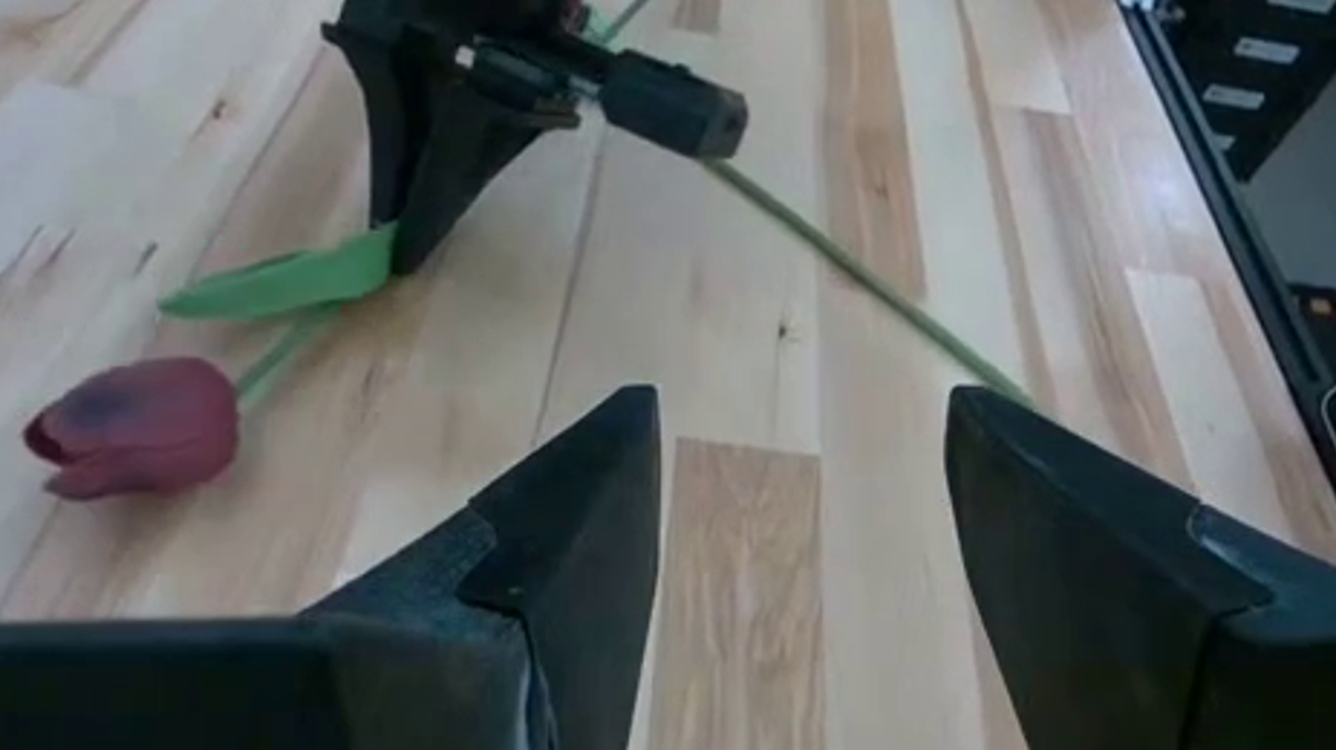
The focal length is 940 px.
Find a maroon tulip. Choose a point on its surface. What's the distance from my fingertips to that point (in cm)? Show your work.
Where the fingertips would meet: pixel (806, 434), depth ≈ 11.0 cm
Maroon tulip: pixel (137, 437), depth ≈ 23.7 cm
Ahead = object depth - fingertip depth = 23.7 - 11.0 = 12.7 cm
Right of the fingertips ≈ -15.9 cm
Down from the fingertips ≈ 2.3 cm
Straight-line distance = √(ahead² + right² + down²) = √(12.7² + (-15.9)² + 2.3²) = 20.5 cm
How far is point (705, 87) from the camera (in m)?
0.27
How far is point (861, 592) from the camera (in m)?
0.27
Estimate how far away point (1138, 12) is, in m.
0.55
